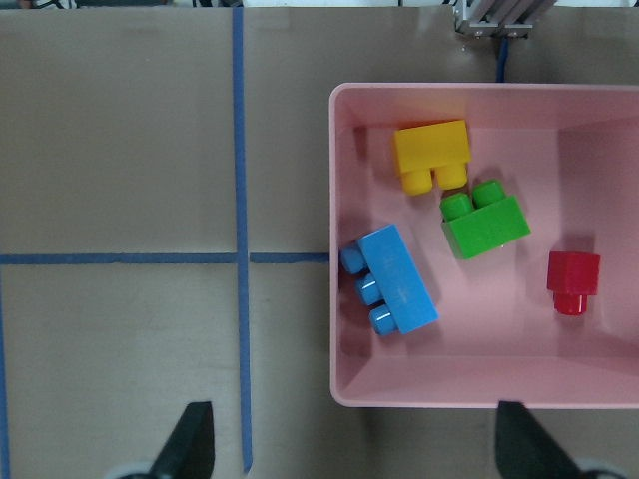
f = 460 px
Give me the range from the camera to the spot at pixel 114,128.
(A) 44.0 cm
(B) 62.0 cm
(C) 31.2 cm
(A)
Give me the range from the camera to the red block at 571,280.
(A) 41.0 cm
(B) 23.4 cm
(A)
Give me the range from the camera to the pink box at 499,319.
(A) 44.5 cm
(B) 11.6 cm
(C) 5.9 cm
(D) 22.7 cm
(A)
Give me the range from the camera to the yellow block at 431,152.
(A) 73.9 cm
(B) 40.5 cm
(B)
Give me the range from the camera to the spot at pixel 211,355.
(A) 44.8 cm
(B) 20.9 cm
(A)
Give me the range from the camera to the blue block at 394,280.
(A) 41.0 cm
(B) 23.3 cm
(A)
